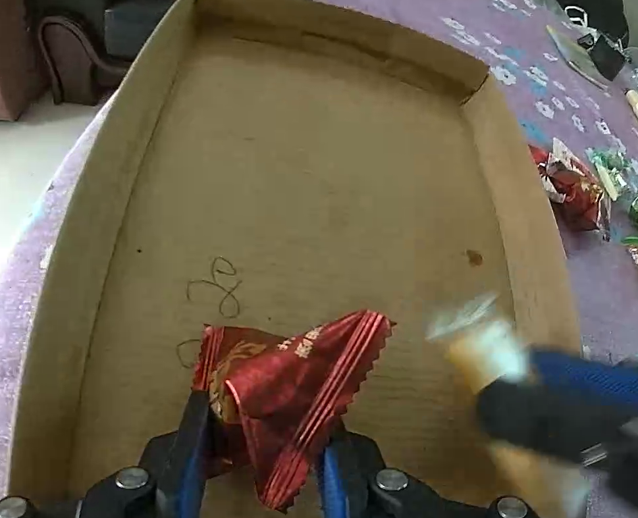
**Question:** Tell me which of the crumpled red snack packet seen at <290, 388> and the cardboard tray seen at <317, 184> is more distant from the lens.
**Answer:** cardboard tray

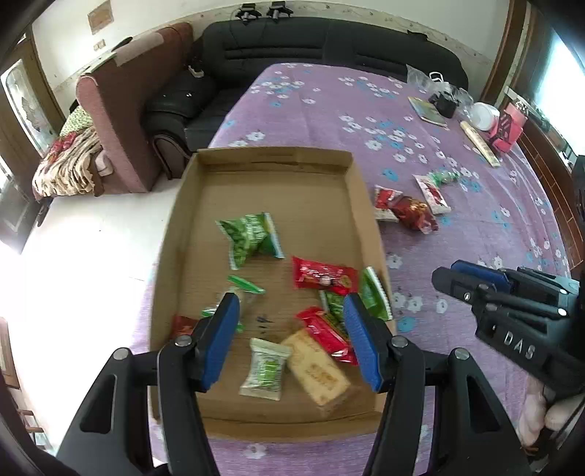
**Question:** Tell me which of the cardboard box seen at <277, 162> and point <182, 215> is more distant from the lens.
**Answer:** cardboard box seen at <277, 162>

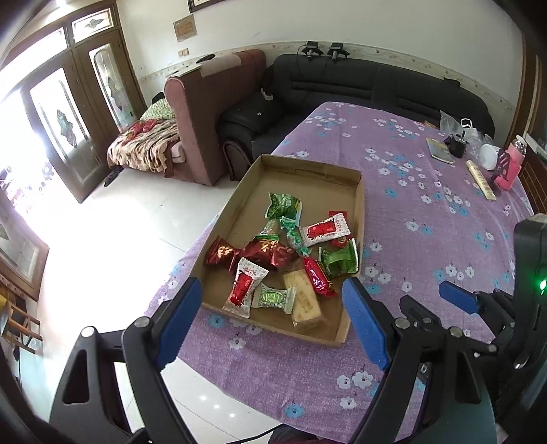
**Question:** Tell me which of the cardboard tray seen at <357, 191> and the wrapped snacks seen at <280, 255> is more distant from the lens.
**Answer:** cardboard tray

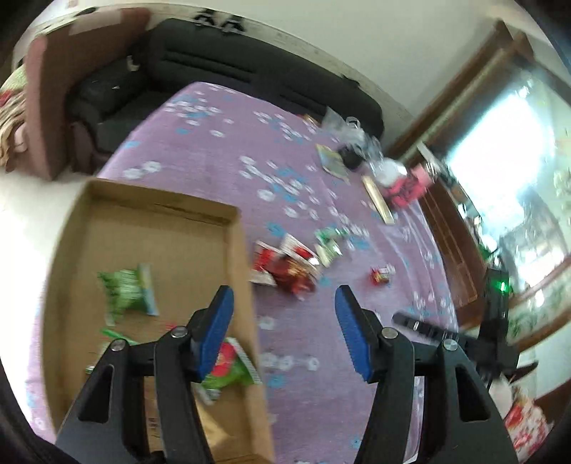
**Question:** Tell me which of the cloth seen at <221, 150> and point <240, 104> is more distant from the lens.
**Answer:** point <240, 104>

